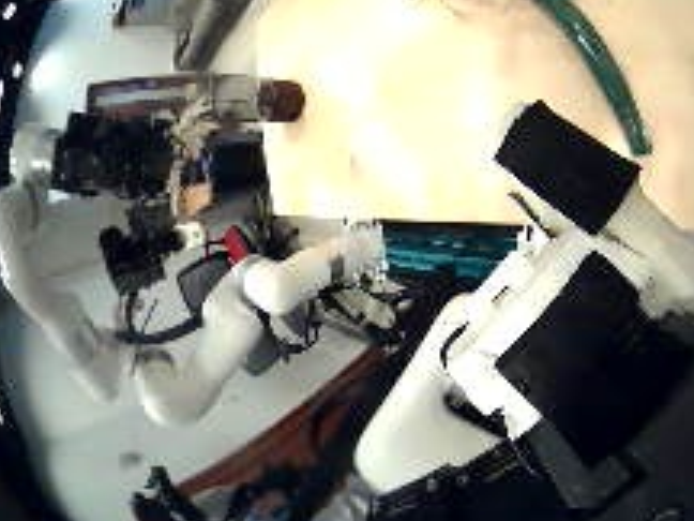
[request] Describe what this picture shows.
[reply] A wide, blurry view of a cluttered workspace shows white robot arms with black parts around a brightly lit, pale tan surface, with a curved green object at the top right.
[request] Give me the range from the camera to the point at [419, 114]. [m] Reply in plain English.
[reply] Close to 0.370 m.
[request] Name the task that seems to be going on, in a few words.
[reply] Unclear; perhaps robot arm manipulation at a workspace
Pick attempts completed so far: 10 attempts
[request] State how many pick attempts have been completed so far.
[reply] 10 pick attempts have been completed so far.
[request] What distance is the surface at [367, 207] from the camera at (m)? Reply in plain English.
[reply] That's 0.542 m.
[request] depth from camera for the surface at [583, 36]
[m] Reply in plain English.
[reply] Its depth is about 0.116 m.
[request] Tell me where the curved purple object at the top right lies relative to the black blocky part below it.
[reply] The curved object at the top right is green, not purple, and it lies above and to the right of the black blocky part.
